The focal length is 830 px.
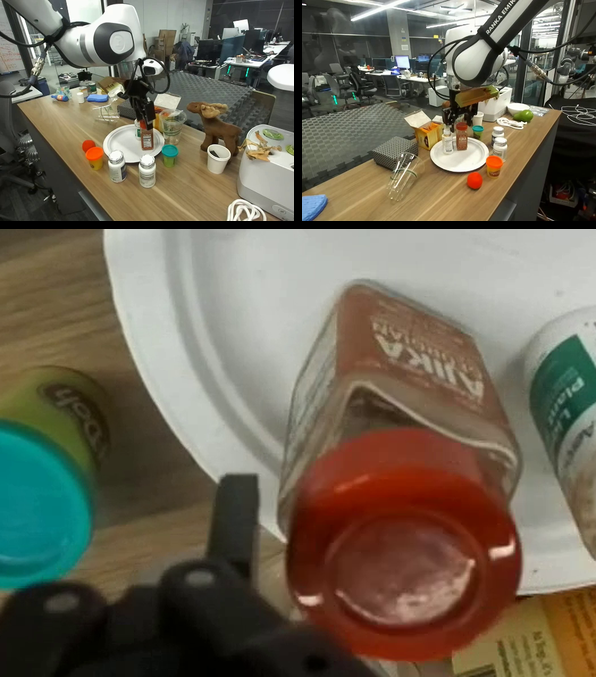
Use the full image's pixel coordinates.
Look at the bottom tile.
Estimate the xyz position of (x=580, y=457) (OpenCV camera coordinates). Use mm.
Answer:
(64, 1, 189)

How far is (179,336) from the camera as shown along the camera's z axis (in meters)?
0.228

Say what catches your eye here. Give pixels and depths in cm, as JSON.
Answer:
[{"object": "amber-brown bottle", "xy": [404, 364], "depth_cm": 19.3}]

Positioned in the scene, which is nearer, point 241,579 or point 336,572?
point 241,579

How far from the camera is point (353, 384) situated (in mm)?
182

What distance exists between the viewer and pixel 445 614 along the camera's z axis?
0.160 metres

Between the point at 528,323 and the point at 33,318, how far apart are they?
148 mm

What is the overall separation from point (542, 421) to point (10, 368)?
0.160m

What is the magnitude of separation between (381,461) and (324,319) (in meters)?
0.095

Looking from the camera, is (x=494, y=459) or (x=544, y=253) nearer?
(x=494, y=459)

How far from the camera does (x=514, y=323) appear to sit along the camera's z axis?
241 mm

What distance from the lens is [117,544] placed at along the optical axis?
0.290 meters

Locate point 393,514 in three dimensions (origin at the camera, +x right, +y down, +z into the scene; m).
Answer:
(0.017, 0.011, 0.153)

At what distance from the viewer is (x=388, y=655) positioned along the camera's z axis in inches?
6.53

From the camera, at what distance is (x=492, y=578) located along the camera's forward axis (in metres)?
0.157

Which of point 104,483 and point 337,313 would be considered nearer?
point 337,313

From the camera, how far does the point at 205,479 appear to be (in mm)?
275

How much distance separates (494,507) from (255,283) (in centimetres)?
11.2
